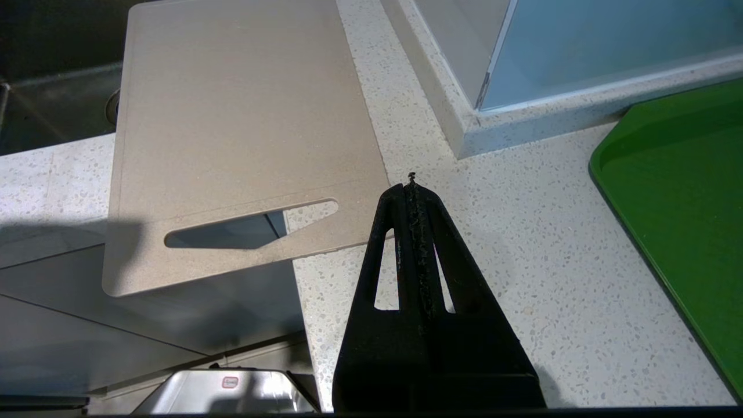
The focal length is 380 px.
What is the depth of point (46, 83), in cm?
68.9
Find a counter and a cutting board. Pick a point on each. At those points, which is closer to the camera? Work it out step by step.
Counter: pixel (522, 244), depth ≈ 30.3 cm
Cutting board: pixel (244, 133), depth ≈ 35.7 cm
Compare the depths: 30.3 < 35.7
Closer to the camera: counter
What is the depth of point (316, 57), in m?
0.407
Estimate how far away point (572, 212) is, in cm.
31.6
